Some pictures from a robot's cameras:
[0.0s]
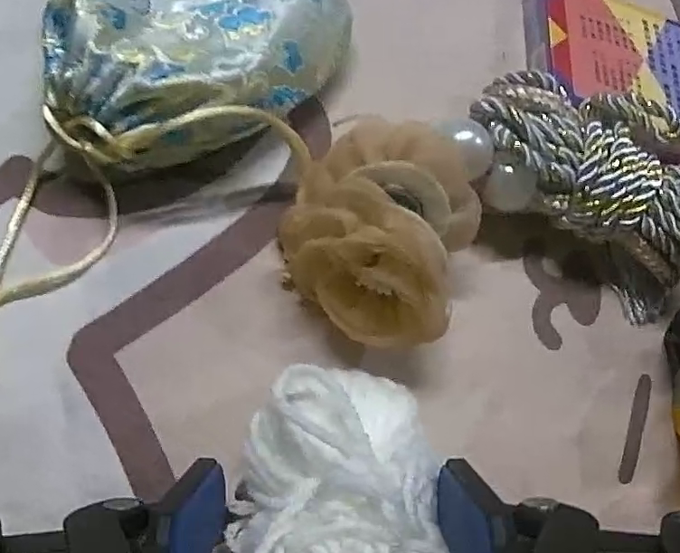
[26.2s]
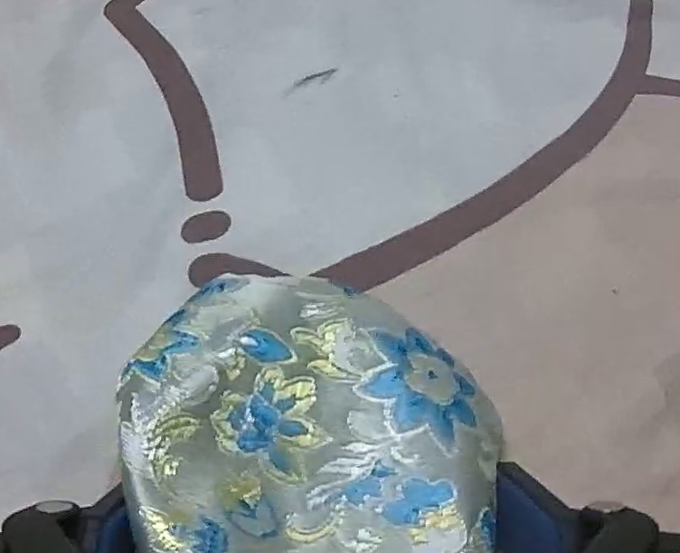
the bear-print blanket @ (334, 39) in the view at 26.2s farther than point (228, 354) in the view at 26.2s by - 11 cm
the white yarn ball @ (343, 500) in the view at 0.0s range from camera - 12 cm
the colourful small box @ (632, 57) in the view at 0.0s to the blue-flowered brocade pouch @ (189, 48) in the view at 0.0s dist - 15 cm
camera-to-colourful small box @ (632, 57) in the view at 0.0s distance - 21 cm
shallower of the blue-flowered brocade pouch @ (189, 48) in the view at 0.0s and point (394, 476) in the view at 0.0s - point (394, 476) in the view at 0.0s
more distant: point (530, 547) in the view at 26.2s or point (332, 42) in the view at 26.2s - point (332, 42) in the view at 26.2s
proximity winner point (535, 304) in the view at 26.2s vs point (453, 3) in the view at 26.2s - point (535, 304) in the view at 26.2s
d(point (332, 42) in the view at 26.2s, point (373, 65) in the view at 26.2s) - 2 cm
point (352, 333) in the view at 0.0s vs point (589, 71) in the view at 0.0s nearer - point (352, 333) in the view at 0.0s
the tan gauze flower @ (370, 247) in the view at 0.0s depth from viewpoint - 15 cm
